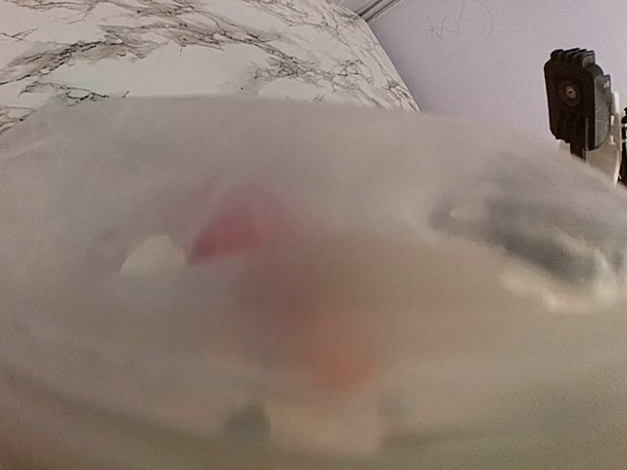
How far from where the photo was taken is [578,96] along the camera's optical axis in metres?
0.125

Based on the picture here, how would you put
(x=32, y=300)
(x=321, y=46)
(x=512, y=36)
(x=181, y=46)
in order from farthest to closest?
(x=512, y=36)
(x=321, y=46)
(x=181, y=46)
(x=32, y=300)

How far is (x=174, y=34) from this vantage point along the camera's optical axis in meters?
0.223

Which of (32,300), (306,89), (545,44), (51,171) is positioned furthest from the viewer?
(545,44)

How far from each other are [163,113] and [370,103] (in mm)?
330

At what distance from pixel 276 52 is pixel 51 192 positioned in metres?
0.279

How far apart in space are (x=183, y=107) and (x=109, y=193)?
0.299 ft

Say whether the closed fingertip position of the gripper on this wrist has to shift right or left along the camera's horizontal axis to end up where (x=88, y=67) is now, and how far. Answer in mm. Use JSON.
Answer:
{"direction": "left", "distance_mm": 153}

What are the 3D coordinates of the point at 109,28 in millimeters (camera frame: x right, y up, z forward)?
(-158, 160, 178)

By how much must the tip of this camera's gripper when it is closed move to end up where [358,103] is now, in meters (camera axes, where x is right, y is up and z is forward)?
(0.051, 0.239, 0.324)

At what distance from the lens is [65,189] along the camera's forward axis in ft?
0.452

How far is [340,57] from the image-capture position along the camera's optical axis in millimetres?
439

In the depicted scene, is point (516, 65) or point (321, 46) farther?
point (516, 65)

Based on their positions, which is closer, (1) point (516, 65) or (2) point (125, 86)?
(2) point (125, 86)

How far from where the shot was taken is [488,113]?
58.7 cm

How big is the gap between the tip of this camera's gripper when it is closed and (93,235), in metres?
0.137

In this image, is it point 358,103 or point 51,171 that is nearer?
point 51,171

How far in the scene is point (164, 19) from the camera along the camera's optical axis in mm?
220

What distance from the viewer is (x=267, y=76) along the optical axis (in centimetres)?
29.4

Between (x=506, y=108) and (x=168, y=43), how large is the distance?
621 millimetres

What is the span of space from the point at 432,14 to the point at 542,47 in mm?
249

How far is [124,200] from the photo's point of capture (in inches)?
6.23

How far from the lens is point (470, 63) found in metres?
0.574

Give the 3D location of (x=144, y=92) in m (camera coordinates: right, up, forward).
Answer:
(-0.120, 0.102, 0.189)

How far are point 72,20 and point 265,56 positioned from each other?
195mm

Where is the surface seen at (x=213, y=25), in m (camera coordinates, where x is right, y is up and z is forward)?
(-0.103, 0.208, 0.262)
